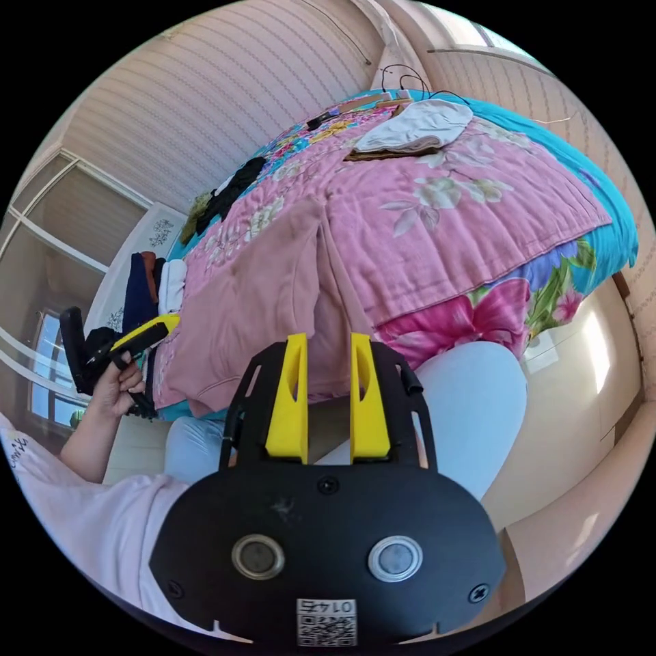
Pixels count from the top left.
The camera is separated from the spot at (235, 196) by 29.5 inches.
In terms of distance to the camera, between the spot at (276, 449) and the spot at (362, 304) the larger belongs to the spot at (362, 304).
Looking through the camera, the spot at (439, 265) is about 8.0 inches away.
